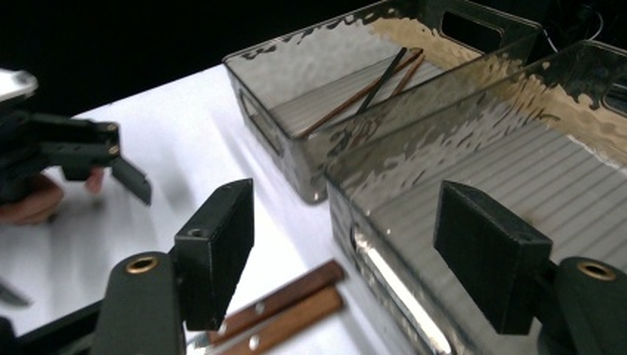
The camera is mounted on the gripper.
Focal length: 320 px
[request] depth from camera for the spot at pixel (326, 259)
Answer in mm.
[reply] 242
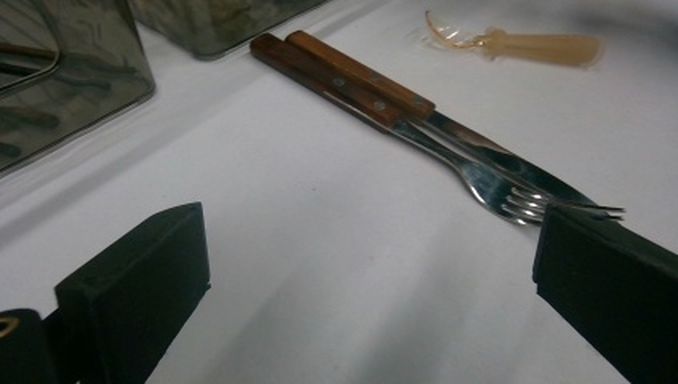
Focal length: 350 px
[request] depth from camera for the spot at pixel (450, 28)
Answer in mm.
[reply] 258
